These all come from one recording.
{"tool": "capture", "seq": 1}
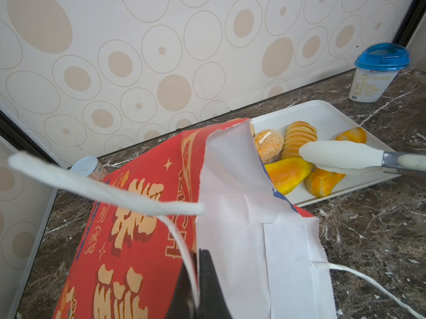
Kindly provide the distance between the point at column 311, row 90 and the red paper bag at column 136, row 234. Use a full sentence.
A string stretched from the point at column 311, row 90 to the red paper bag at column 136, row 234 would measure 660 millimeters.
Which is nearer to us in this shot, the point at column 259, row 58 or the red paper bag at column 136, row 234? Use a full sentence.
Of the point at column 259, row 58 and the red paper bag at column 136, row 234, the camera is closer to the red paper bag at column 136, row 234.
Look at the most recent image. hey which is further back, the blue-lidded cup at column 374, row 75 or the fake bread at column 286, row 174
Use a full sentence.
Checking the blue-lidded cup at column 374, row 75 against the fake bread at column 286, row 174, the farther from the camera turns out to be the blue-lidded cup.
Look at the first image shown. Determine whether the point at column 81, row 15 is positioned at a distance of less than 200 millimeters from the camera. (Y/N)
N
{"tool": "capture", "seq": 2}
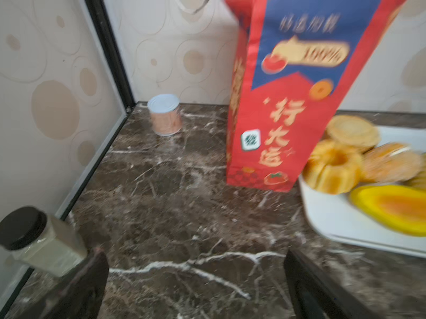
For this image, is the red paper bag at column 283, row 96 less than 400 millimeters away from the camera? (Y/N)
Y
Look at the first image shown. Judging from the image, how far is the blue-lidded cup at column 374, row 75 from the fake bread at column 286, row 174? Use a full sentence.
Measured point to point, the blue-lidded cup at column 374, row 75 and the fake bread at column 286, row 174 are 352 millimeters apart.
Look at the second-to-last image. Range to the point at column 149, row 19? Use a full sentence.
The scene depth at the point at column 149, row 19 is 404 millimeters.
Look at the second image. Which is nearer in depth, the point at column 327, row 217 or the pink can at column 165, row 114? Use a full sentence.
Weighing the point at column 327, row 217 against the pink can at column 165, row 114 for camera distance, the nearer is the point at column 327, row 217.
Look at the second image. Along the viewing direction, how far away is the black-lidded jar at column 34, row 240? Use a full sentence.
The z-distance from the camera to the black-lidded jar at column 34, row 240 is 175 millimeters.
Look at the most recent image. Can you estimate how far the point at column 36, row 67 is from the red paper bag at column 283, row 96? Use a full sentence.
The distance separating the red paper bag at column 283, row 96 and the point at column 36, row 67 is roughly 395 millimeters.
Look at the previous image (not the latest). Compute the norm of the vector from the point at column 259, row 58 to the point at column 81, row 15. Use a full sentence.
The distance separating the point at column 259, row 58 and the point at column 81, row 15 is roughly 465 millimeters.
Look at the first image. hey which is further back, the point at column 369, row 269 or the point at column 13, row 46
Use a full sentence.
Seen from the camera, of the point at column 369, row 269 and the point at column 13, row 46 the further one is the point at column 13, row 46.
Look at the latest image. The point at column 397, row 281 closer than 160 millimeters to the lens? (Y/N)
N
